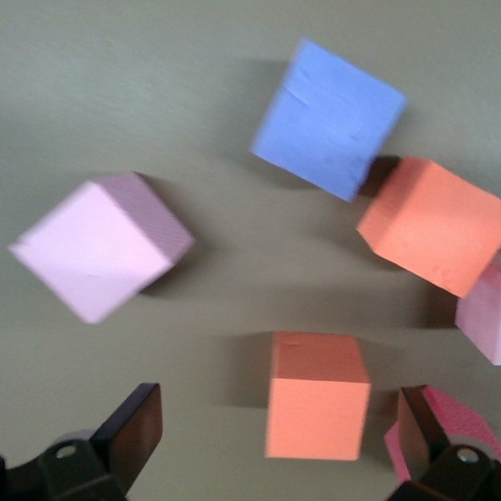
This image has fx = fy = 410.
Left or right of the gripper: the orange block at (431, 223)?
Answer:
right
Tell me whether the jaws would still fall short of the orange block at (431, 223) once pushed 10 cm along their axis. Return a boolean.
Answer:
false
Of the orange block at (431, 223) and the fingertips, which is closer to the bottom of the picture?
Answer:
the fingertips
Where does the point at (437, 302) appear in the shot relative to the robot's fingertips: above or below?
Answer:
above
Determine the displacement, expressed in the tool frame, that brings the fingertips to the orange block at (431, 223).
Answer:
8.1 cm right, 7.4 cm up and 7.0 cm forward
